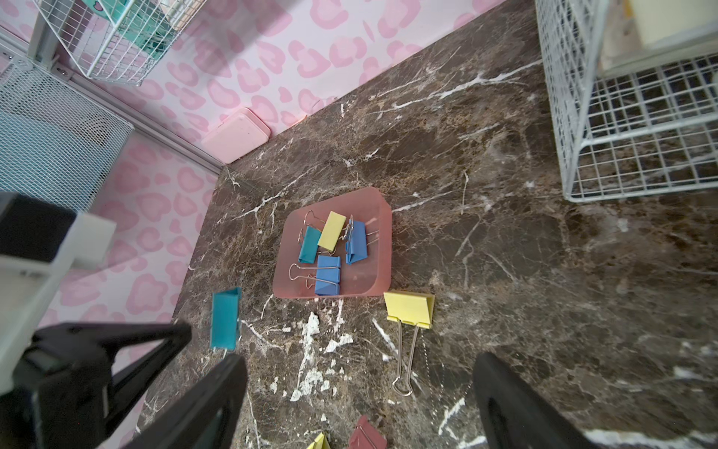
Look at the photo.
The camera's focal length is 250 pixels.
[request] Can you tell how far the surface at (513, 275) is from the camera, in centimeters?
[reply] around 24.0cm
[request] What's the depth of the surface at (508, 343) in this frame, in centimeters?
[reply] around 22.3cm
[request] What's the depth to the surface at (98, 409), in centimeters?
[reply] around 13.8cm
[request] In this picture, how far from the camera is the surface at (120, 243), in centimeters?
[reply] around 59.5cm
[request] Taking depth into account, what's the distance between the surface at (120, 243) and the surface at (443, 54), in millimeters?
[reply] around 783mm
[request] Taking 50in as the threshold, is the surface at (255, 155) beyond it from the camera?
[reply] no
